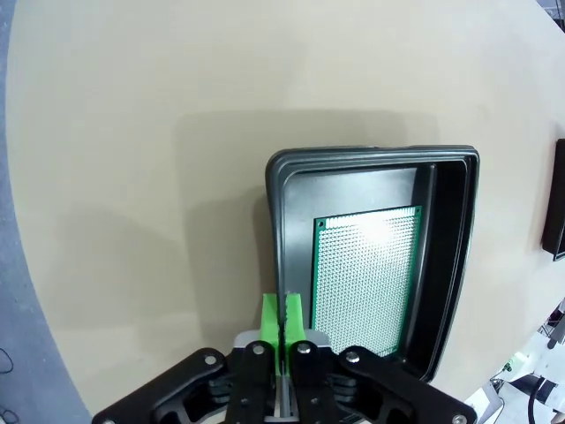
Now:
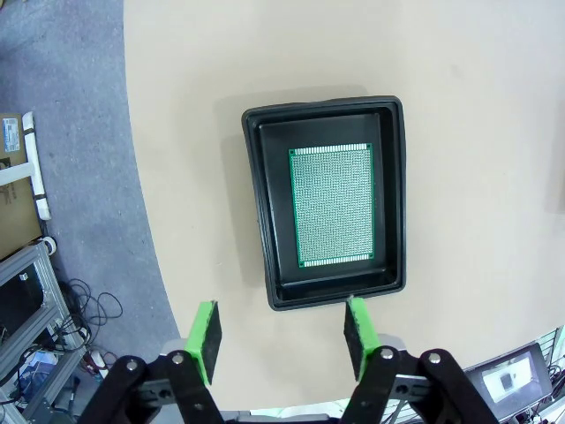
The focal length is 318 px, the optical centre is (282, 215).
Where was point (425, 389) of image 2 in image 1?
on the gripper
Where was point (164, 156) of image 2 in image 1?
[76, 236]
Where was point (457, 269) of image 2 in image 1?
[463, 335]
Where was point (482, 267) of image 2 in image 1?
[481, 325]
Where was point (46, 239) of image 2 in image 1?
out of view
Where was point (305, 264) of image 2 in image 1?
hidden
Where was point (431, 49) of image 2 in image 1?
[476, 80]
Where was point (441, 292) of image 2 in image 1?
[446, 362]
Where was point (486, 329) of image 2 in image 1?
[472, 379]
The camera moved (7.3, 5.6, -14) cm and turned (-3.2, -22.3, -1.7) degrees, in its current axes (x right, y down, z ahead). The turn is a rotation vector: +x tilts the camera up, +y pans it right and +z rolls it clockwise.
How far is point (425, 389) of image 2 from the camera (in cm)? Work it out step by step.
Same point in image 1: it moves with the camera, so can't triangulate
Estimated depth ≈ 9.4 cm
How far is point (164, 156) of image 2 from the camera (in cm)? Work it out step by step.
Same point in image 1: (76, 236)
Lens distortion: too large to triangulate
Estimated depth ≈ 28.5 cm
